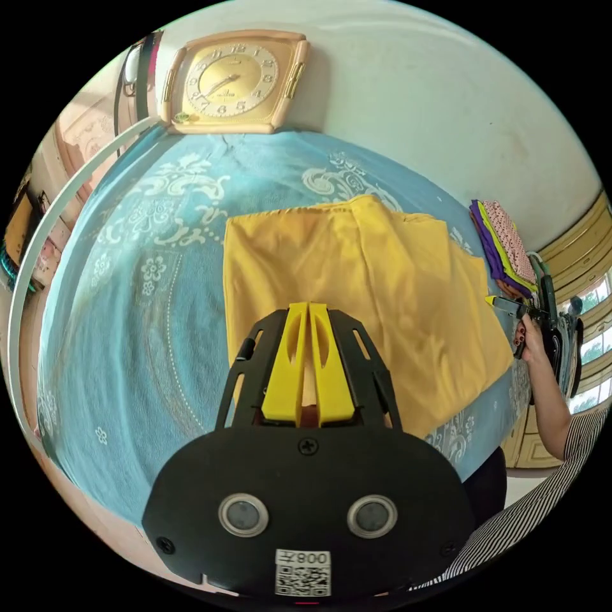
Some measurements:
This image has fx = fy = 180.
Farther one, point column 347, row 219 or point column 372, row 392? -> point column 347, row 219
Depth reading at point column 423, row 427? Give it in inches. -> 7.9
Quick check: how far is point column 372, row 392 from point column 299, row 280? Give it in inches. -> 6.7
what is distance of point column 169, row 302 to the camera
Give it in inches. -> 7.0
Does point column 204, row 289 appear closer to the camera than point column 454, row 405 in this picture? (Y/N) -> Y
From the camera, how far is point column 299, row 280? Give it in inches. -> 8.6
How far is point column 204, row 289 to point column 169, row 302? Give it in inches. -> 1.9
